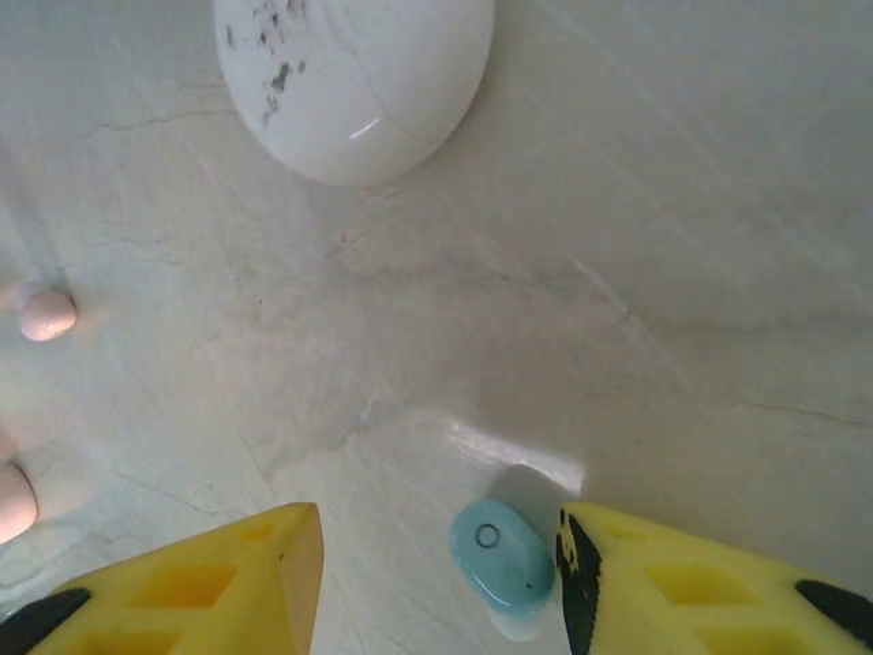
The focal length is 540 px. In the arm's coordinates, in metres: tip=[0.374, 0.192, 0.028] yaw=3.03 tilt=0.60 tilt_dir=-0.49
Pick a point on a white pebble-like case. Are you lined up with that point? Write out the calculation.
White pebble-like case: at (355, 75)
Spot straight below the gripper: (483, 488)
Offset right in the picture ≈ -0.009 m
Offset up in the picture ≈ 0.073 m
Picture right, in the arm's axes = (cos(yaw), sin(yaw)) = (cos(3.03), sin(3.03)) = (-0.994, 0.111)
Picture up, in the arm's axes = (-sin(yaw), cos(yaw)) = (-0.111, -0.994)
Move = offset right * picture right + offset up * picture up = -0.009 * (-0.994, 0.111) + 0.073 * (-0.111, -0.994) = (0.001, -0.074) m
New position = tip + move = (0.374, 0.192) + (0.001, -0.074) = (0.375, 0.118) m
Length of the move = sqrt(0.001^2 + (-0.074)^2) = 0.074 m
Lined up (within 0.02 m)? 0.074 >= 0.02, so no
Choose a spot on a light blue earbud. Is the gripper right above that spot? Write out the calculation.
Light blue earbud: at (501, 553)
Spot straight below the gripper: (483, 488)
Offset right in the picture ≈ 0.007 m
Offset up in the picture ≈ -0.008 m
Picture right, in the arm's axes = (cos(yaw), sin(yaw)) = (cos(3.03), sin(3.03)) = (-0.994, 0.111)
Picture up, in the arm's axes = (-sin(yaw), cos(yaw)) = (-0.111, -0.994)
Move = offset right * picture right + offset up * picture up = 0.007 * (-0.994, 0.111) + (-0.008) * (-0.111, -0.994) = (-0.006, 0.009) m
New position = tip + move = (0.374, 0.192) + (-0.006, 0.009) = (0.368, 0.201) m
Length of the move = sqrt((-0.006)^2 + 0.009^2) = 0.011 m
Lined up (within 0.02 m)? 0.011 < 0.02, so yes
